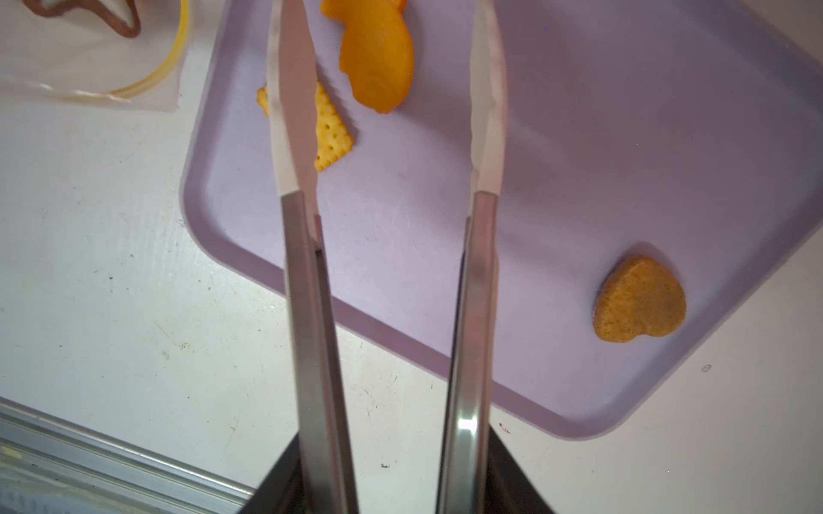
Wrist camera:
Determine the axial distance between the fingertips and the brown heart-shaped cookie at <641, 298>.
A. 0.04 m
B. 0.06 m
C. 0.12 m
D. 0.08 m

D

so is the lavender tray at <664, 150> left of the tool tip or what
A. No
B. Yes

A

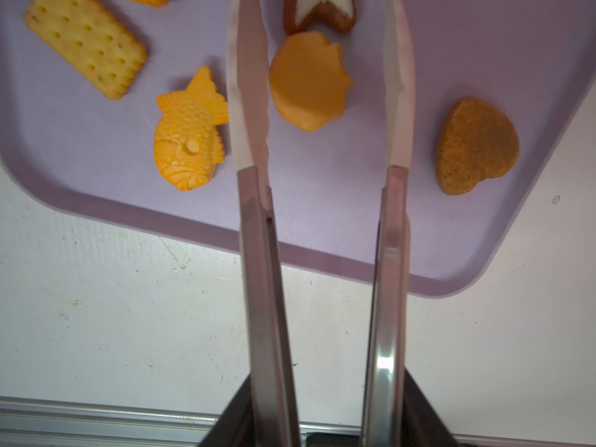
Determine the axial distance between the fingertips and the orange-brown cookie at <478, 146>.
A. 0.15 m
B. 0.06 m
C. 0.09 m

C

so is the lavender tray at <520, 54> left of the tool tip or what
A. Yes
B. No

B

